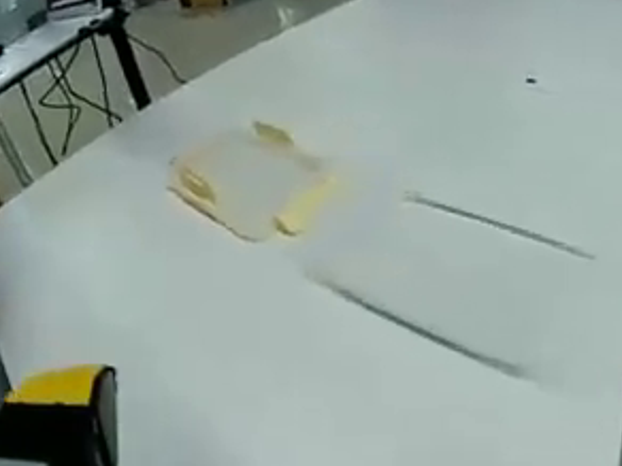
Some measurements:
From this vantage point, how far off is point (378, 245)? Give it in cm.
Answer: about 33 centimetres
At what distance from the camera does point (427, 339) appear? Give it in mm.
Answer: about 262 millimetres
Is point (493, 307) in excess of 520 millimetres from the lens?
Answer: nope
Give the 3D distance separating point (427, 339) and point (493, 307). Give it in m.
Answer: about 0.05 metres
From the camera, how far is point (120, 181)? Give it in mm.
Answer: about 493 millimetres
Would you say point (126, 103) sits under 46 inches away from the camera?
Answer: nope
